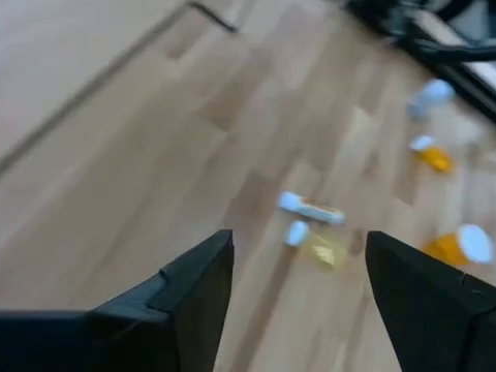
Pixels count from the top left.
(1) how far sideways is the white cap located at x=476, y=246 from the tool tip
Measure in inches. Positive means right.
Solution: 8.8
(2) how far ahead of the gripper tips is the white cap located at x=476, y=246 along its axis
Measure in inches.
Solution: 9.6
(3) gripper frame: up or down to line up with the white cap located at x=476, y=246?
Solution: down
